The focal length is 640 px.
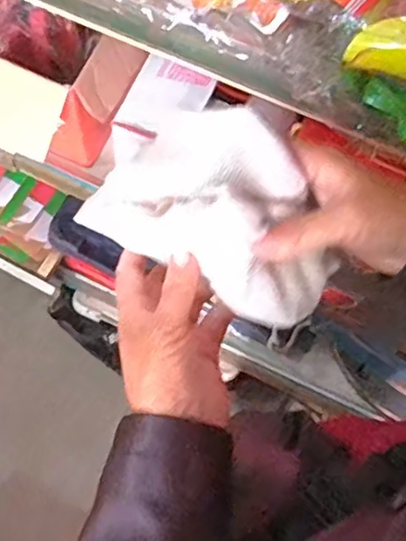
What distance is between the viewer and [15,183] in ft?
3.357

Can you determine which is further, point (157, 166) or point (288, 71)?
point (288, 71)

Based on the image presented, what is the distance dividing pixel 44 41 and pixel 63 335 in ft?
1.903

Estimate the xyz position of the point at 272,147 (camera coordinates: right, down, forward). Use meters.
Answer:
(0.037, -0.067, 0.347)

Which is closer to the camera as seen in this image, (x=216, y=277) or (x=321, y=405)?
(x=216, y=277)

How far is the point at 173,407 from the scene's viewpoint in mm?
351

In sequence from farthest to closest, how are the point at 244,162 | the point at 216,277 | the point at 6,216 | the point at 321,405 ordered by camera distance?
the point at 321,405
the point at 6,216
the point at 216,277
the point at 244,162

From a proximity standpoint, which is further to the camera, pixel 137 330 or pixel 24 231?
pixel 24 231

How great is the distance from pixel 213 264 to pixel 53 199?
0.733 metres

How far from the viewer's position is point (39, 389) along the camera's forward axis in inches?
47.65

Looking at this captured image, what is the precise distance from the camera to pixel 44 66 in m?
0.771

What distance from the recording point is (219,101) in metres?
0.778

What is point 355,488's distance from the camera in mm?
379

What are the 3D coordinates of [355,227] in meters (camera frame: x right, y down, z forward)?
(0.081, -0.024, 0.350)

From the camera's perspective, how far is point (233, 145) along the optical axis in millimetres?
343

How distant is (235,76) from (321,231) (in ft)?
1.029

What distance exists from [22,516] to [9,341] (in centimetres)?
32.3

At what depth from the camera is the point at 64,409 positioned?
3.846ft

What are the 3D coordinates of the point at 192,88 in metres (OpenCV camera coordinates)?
(-0.012, -0.217, 0.744)

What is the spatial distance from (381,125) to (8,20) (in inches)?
18.96

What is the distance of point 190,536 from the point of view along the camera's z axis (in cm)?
34.6

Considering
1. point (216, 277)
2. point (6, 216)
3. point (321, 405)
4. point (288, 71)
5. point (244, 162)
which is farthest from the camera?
point (321, 405)

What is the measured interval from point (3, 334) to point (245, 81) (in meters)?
0.877
